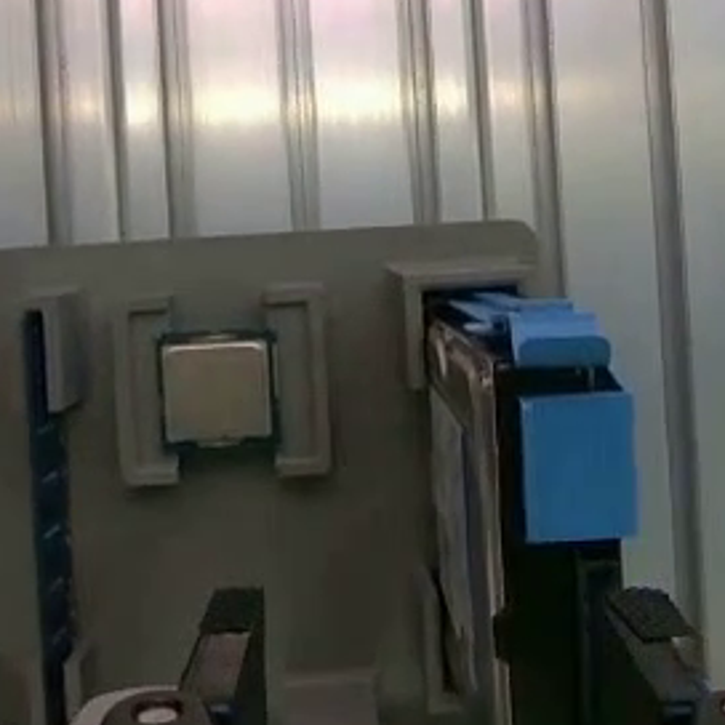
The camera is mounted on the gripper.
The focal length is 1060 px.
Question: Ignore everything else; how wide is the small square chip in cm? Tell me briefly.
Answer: Looks like 3.3 centimeters.

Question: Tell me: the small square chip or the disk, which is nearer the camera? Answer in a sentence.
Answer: The disk is closer to the camera.

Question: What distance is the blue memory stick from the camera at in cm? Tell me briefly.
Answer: 31.7 centimeters from the camera.

